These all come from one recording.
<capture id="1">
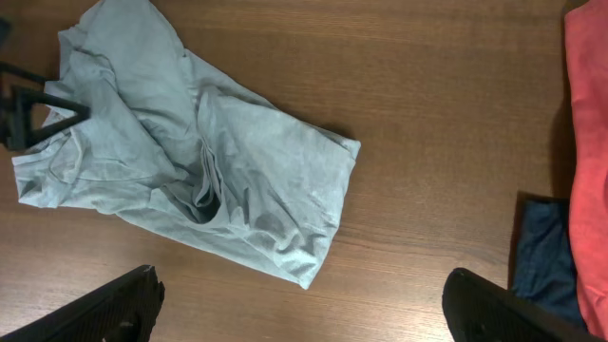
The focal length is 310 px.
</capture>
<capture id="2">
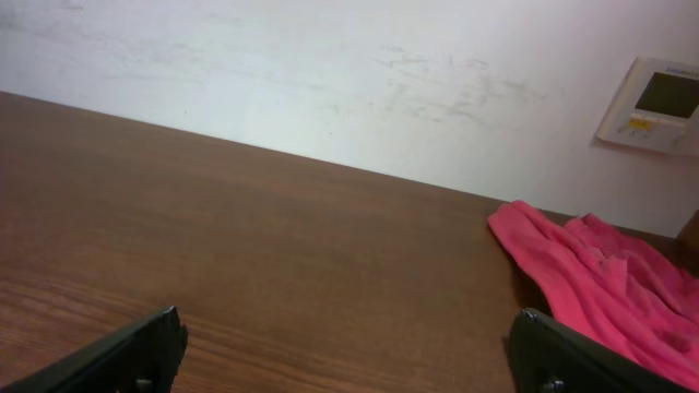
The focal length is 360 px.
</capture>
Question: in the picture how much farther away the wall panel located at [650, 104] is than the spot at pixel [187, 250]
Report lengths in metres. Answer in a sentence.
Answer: In this image, the wall panel located at [650, 104] is behind the spot at pixel [187, 250] by roughly 0.158 m.

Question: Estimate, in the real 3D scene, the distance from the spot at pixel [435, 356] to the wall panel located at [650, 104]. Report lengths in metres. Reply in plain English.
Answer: Straight-line distance, the spot at pixel [435, 356] to the wall panel located at [650, 104]: 0.514 m.

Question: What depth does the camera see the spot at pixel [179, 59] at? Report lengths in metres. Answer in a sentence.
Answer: From where the picture was taken, the spot at pixel [179, 59] is about 0.581 m away.

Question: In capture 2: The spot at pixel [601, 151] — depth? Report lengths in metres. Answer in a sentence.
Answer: In camera coordinates, the spot at pixel [601, 151] has a depth of 0.567 m.

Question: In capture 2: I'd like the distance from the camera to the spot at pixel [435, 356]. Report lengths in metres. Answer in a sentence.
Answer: Measured from the camera, the spot at pixel [435, 356] is 0.302 m away.

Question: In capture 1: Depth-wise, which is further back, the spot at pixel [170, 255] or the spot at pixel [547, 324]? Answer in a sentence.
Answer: Of the spot at pixel [170, 255] and the spot at pixel [547, 324], the camera is farther from the spot at pixel [170, 255].

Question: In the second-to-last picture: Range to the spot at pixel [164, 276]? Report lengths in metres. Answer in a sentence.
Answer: Judging by eye, the spot at pixel [164, 276] is 0.412 m from the camera.

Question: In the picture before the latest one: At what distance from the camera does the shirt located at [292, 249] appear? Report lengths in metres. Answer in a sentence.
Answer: In camera coordinates, the shirt located at [292, 249] has a depth of 0.367 m.

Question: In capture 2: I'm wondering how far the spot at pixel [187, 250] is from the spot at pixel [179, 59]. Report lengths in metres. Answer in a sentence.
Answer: Measured in 3D, the distance from the spot at pixel [179, 59] to the spot at pixel [187, 250] is 0.372 m.

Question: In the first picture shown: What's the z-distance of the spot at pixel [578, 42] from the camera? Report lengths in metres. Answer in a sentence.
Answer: The depth of the spot at pixel [578, 42] is 0.373 m.

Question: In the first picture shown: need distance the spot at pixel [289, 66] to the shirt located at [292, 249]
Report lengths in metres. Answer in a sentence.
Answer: The distance from the spot at pixel [289, 66] to the shirt located at [292, 249] is 0.234 m.

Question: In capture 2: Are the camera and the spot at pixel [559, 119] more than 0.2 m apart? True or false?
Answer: true

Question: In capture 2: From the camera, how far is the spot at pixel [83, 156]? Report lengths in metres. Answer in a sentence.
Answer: The spot at pixel [83, 156] is at a depth of 0.496 m.

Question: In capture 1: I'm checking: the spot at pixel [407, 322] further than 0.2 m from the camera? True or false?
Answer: true

